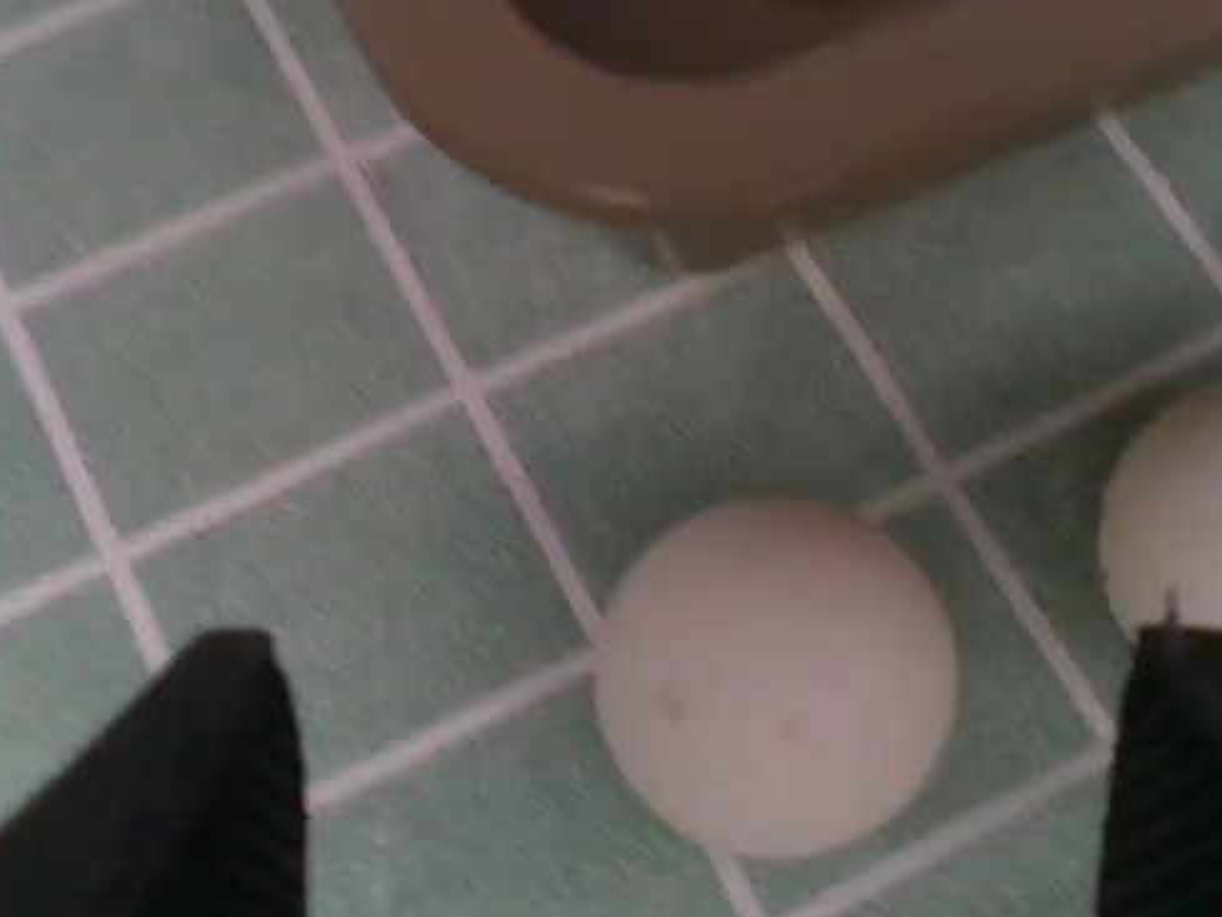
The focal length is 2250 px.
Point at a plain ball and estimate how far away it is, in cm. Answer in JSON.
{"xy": [778, 653], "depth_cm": 23.5}
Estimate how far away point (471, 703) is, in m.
0.264
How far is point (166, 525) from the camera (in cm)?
27.4
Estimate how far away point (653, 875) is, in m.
0.256
